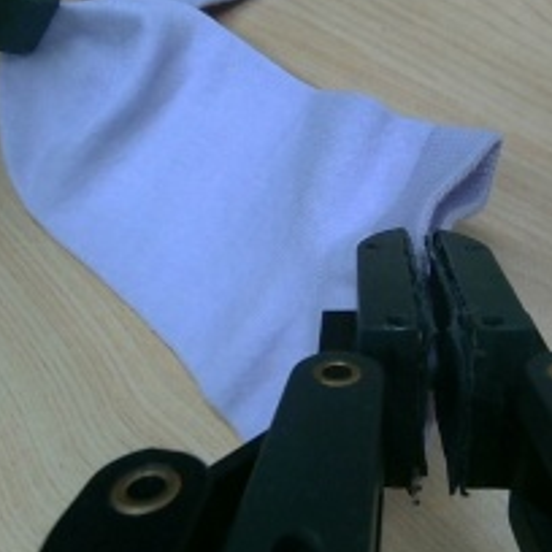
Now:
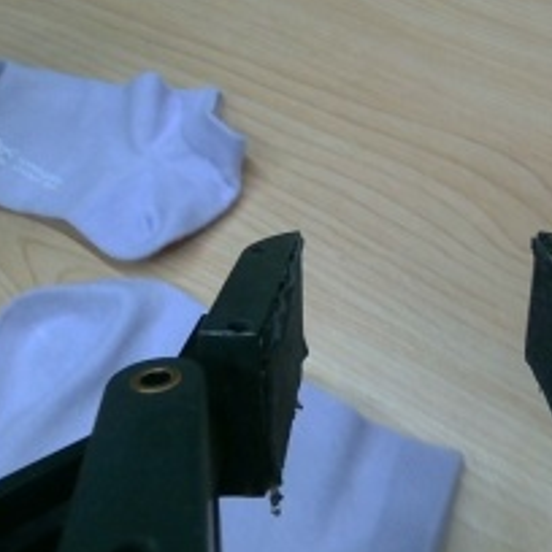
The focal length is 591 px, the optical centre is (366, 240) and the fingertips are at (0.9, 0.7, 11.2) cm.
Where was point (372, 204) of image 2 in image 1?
out of view
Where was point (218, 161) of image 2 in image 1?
out of view
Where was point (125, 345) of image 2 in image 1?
[158, 78]
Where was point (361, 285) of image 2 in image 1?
[402, 53]
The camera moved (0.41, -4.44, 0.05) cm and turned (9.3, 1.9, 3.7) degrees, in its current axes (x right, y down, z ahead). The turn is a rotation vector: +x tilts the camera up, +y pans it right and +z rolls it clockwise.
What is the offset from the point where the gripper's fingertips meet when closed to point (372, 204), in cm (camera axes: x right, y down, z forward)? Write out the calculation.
Match in image 1: out of view, so can't triangulate
Depth ≈ 22.0 cm
Right of the camera = (x - centre x) · depth / focal length = (372 - 366) · 22.0 / 591 = 0.2 cm
Down from the camera = (y - centre y) · depth / focal length = (204 - 240) · 22.0 / 591 = -1.3 cm
Offset = (right, down, depth) - fingertips = (0.2, -1.3, 22.0) - (0.9, 0.7, 11.2) = (-0.7, -2.0, 10.8) cm
Would closing now pinch that exact spot? no
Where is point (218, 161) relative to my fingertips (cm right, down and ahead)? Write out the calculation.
Match in image 1: out of view, so can't triangulate
Depth ≈ 23.6 cm
Right of the camera = (x - centre x) · depth / focal length = (218 - 366) · 23.6 / 591 = -5.9 cm
Down from the camera = (y - centre y) · depth / focal length = (161 - 240) · 23.6 / 591 = -3.2 cm
Offset = (right, down, depth) - fingertips = (-5.9, -3.2, 23.6) - (0.9, 0.7, 11.2) = (-6.8, -3.9, 12.4) cm
Would closing now pinch that exact spot? no
